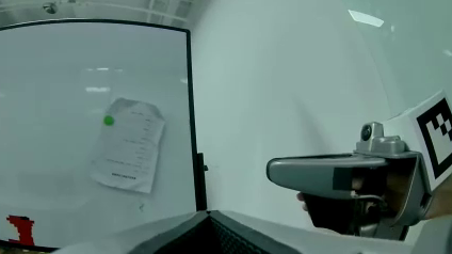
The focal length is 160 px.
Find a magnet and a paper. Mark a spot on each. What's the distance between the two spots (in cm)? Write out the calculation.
Magnet: pixel (109, 120), depth ≈ 50.1 cm
Paper: pixel (129, 144), depth ≈ 51.3 cm
Difference in the image plane ≈ 11.0 cm
Depth difference = 51.3 − 50.1 = 1.2 cm
Total distance = √(difference in the image plane² + depth difference²) = √(11.0² + 1.2²) = 11.1 cm
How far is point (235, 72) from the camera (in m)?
1.14
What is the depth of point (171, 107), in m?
0.59
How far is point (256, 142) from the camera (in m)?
0.93
